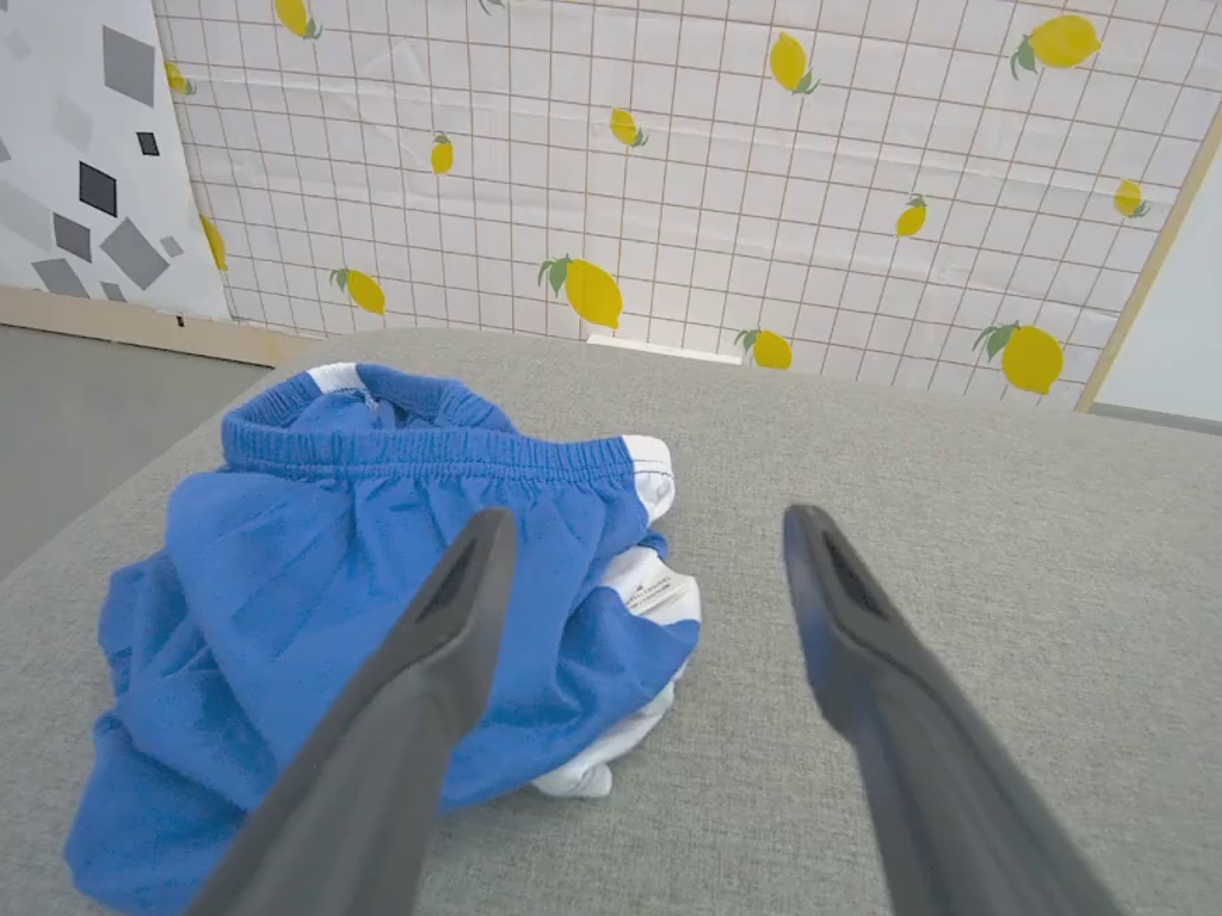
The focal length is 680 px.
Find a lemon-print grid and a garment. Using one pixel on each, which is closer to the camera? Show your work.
Lemon-print grid: at (731, 219), depth ~ 84.6 cm
Garment: at (371, 453), depth ~ 21.8 cm
Compare the depths: 21.8 < 84.6
Closer to the camera: garment
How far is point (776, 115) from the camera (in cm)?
77.5
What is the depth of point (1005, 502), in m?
0.317
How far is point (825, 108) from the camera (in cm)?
76.2
